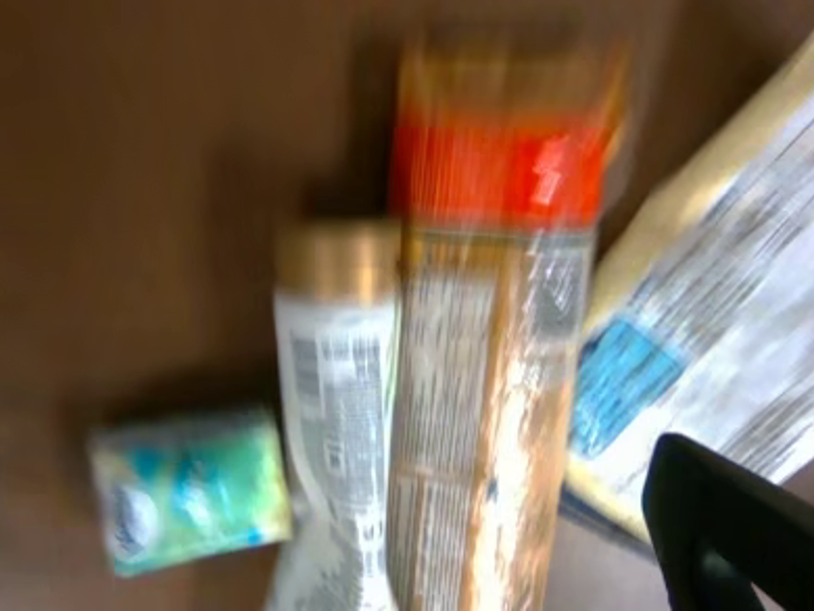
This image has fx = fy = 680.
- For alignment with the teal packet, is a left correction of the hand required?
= yep
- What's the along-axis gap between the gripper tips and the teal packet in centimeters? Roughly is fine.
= 13
